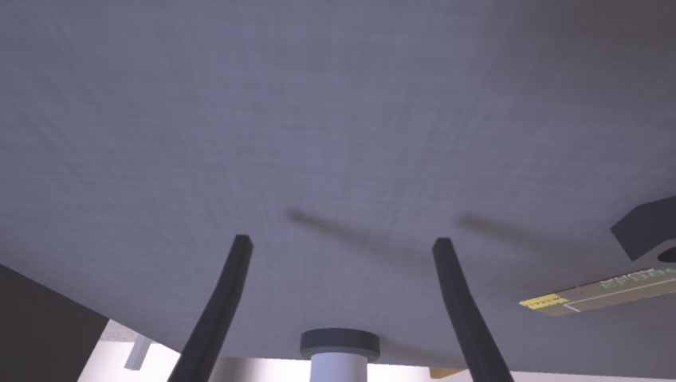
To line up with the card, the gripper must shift right.
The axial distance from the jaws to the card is 1.5 cm.
